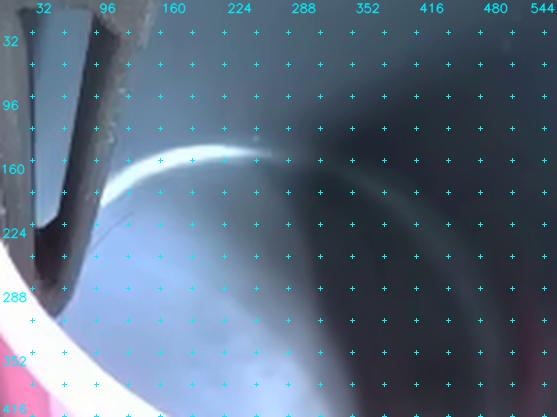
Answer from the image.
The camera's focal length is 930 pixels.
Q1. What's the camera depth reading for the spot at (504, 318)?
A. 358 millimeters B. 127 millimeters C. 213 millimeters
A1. B

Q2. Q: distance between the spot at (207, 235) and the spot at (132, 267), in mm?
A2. 12 millimeters

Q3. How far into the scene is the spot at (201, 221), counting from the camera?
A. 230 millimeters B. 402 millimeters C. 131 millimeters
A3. C

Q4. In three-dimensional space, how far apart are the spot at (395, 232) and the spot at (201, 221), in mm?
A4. 26 millimeters

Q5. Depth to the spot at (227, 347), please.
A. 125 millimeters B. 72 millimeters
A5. A

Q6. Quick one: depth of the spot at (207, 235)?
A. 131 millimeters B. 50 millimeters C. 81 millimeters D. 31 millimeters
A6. A

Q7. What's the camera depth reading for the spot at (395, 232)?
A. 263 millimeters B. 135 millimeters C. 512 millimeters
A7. B

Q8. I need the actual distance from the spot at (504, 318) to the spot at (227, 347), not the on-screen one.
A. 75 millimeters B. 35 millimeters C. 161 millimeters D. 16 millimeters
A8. B

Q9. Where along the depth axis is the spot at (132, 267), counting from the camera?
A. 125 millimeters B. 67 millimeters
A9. A

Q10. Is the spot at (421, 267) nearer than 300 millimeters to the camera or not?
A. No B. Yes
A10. B

